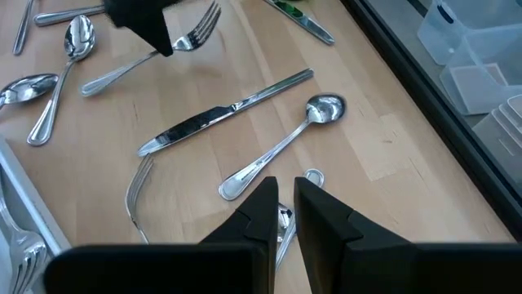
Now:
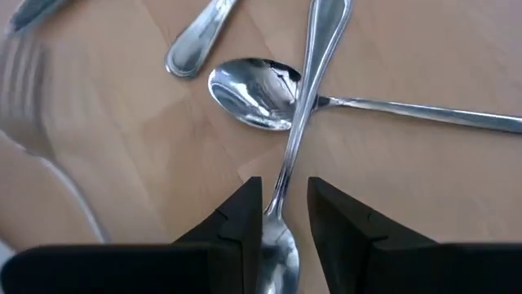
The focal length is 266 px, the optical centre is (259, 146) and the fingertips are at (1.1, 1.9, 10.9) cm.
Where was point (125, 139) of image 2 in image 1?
[182, 225]
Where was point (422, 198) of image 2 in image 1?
out of view
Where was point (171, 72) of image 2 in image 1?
[220, 195]
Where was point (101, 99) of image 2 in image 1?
[176, 199]
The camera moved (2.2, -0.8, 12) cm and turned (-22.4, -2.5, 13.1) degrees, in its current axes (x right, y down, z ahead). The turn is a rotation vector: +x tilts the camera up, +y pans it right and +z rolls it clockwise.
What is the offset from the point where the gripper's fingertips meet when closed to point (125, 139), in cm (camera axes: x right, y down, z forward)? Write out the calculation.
In image 1: (182, 225)
Lens distortion: small
Corrected for the turn = (182, 225) rotated by (22.4, 2.5, -13.1) degrees = (205, 132)
Shift in x = 205 - 125 = 80 px
Pixels from centre = 205 - 259 = -54 px
Depth = (focal length × move right - pixels from centre × move ahead) / shift = (266 × 2.2 - (-54) × 12) / 80 = (585.2 - (-648)) / 80 = 1233.2 / 80 = 15.4 cm
Right of the camera = (x - centre x) × depth / focal length = (125 - 259) × 15.4 / 266 = -7.8 cm
Down from the camera = (y - centre y) × depth / focal length = (139 - 146) × 15.4 / 266 = -0.4 cm
Offset = (right, down, depth) - fingertips = (-7.8, -0.4, 15.4) - (1.1, 1.9, 10.9) = (-8.9, -2.3, 4.5) cm
Between the fingers? no
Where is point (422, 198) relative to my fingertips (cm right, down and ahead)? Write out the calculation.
In image 1: out of view, so can't triangulate
Depth ≈ 13.2 cm
Right of the camera = (x - centre x) × depth / focal length = (422 - 259) × 13.2 / 266 = 8.1 cm
Down from the camera = (y - centre y) × depth / focal length = (198 - 146) × 13.2 / 266 = 2.6 cm
Offset = (right, down, depth) - fingertips = (8.1, 2.6, 13.2) - (1.1, 1.9, 10.9) = (7.0, 0.7, 2.3) cm
Between the fingers? no
